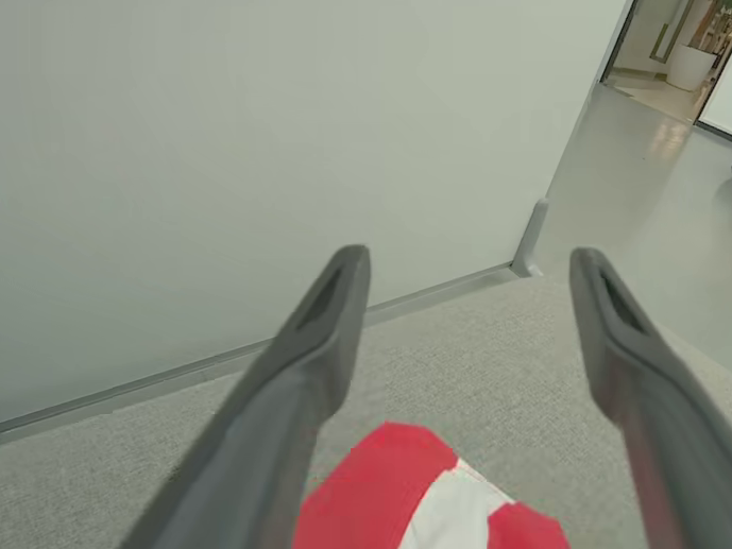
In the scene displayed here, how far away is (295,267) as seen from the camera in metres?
0.750

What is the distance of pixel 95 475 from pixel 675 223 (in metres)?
2.026

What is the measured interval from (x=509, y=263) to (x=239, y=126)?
2.385 feet

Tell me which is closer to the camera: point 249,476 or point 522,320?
point 249,476

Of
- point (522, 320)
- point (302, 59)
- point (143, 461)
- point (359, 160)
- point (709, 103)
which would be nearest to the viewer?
point (143, 461)

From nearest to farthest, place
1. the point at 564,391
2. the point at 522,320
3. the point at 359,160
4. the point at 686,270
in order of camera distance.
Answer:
the point at 564,391 → the point at 522,320 → the point at 359,160 → the point at 686,270

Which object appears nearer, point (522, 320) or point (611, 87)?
point (522, 320)

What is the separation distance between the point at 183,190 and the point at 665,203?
198.7cm

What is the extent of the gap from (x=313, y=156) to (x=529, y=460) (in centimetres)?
45.4

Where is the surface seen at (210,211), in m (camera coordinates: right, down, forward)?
(-0.173, -0.073, 0.619)

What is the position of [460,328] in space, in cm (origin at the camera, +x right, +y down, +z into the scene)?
(8.1, 4.6, 44.1)

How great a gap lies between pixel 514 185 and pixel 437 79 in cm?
34.2

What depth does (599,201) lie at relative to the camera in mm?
1855

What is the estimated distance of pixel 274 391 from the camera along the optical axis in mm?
82

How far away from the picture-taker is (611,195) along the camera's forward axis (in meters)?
1.932

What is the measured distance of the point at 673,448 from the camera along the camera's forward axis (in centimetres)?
6.2

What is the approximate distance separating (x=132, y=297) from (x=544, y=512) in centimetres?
50.3

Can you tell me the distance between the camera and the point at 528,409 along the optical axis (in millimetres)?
365

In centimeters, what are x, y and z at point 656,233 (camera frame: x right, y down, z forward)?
(103.7, -14.5, 171.7)

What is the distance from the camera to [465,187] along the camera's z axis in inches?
34.43

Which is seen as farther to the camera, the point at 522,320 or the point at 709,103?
the point at 709,103

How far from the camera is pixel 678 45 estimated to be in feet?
12.575

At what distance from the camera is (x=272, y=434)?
0.254 ft
